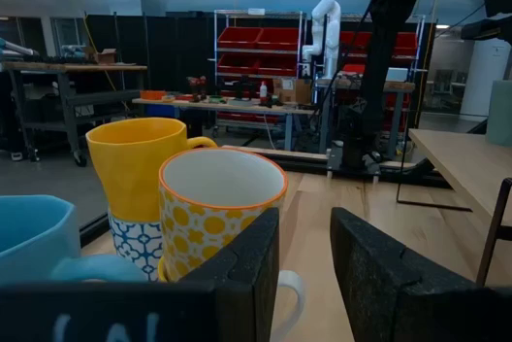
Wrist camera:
Q1. Can you tell whether the blue mug at x=23, y=228 is farther from the camera or closer to it than the handle at x=289, y=280?
Options: closer | farther
A1. closer

Q2. In which horizontal direction must the blue mug at x=23, y=228 be translated to be centred in the frame?
Options: right | left
A2. right

Q3. Horizontal direction for moving the handle at x=289, y=280 to the blue mug at x=23, y=228? (left/right)
Options: right | left
A3. left

